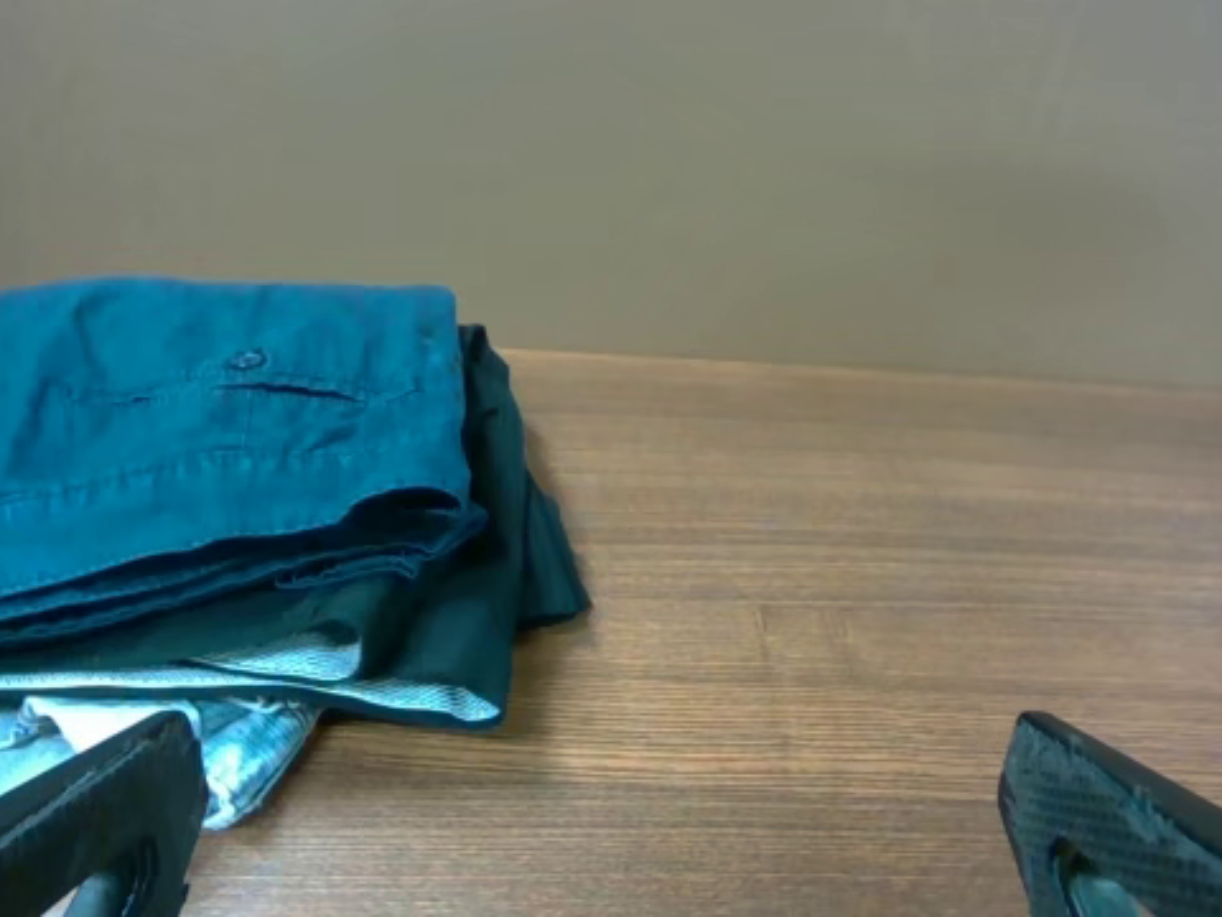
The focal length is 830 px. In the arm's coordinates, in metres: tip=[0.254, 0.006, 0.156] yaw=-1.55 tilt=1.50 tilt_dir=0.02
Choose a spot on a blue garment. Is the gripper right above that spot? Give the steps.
Blue garment: at (103, 449)
Where the gripper would land: below the image
Offset right in the image ≈ -0.179 m
Offset up in the image ≈ 0.193 m
Image right, in the arm's axes = (cos(yaw), sin(yaw)) = (cos(-1.55), sin(-1.55)) = (0.021, -1.000)
Image up, in the arm's axes = (-sin(yaw), cos(yaw)) = (1.000, 0.021)
Move = offset right * image right + offset up * image up = -0.179 * (0.021, -1.000) + 0.193 * (1.000, 0.021) = (0.189, 0.183) m
Target = tip + move = (0.254, 0.006) + (0.189, 0.183) = (0.443, 0.189) m
Length of the move = sqrt(0.189^2 + 0.183^2) = 0.263 m
Lined up (within 0.02 m)? 0.263 >= 0.02, so no
